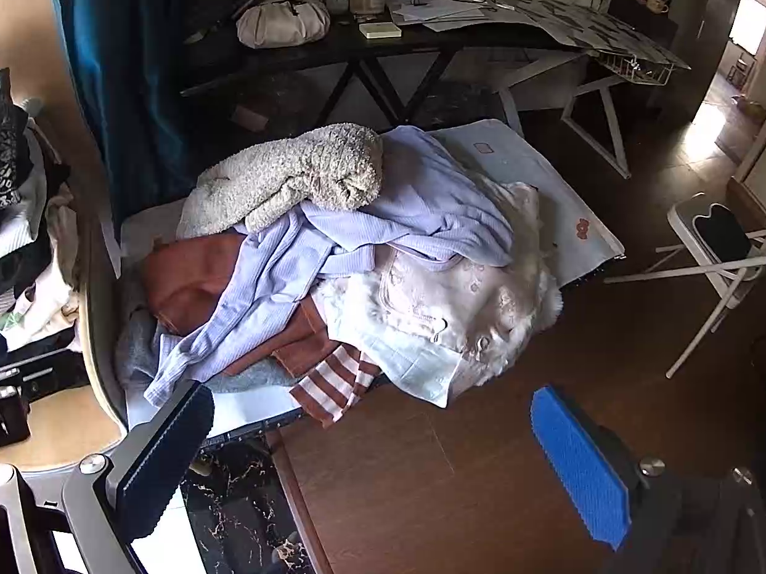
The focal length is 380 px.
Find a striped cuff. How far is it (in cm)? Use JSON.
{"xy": [333, 385], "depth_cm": 50.1}
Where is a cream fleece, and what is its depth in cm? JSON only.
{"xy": [302, 175], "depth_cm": 48.4}
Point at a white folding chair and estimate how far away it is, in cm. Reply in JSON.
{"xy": [687, 222], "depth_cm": 85.4}
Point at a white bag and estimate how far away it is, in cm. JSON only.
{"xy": [284, 24], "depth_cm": 66.5}
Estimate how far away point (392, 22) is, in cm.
83.7
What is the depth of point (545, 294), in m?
0.575
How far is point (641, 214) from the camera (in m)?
1.457
